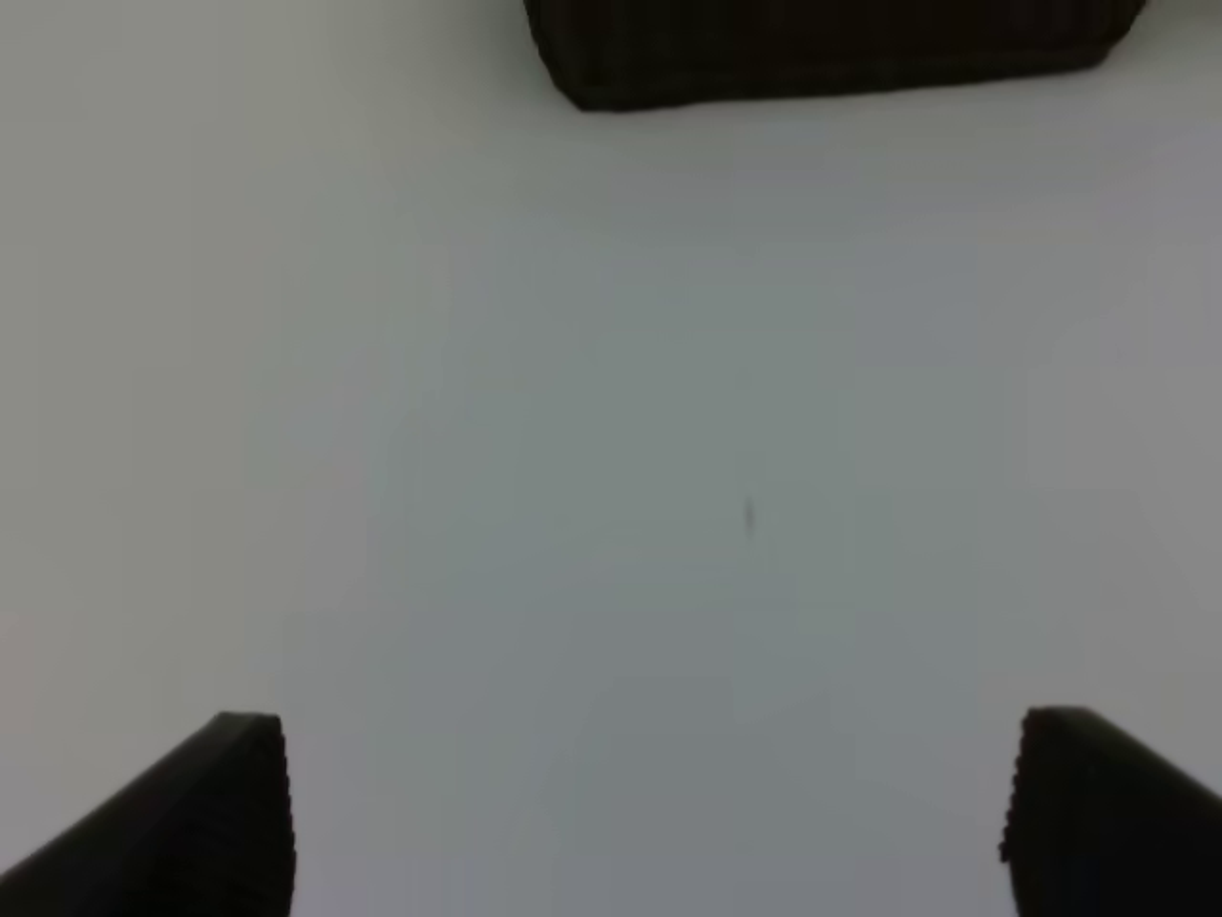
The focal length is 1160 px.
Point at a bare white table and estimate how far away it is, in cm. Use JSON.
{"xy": [575, 480], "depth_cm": 37.8}
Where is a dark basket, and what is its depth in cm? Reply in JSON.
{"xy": [831, 46], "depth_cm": 45.7}
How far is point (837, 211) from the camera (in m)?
0.439
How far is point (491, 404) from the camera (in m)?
0.394
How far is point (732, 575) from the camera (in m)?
0.359
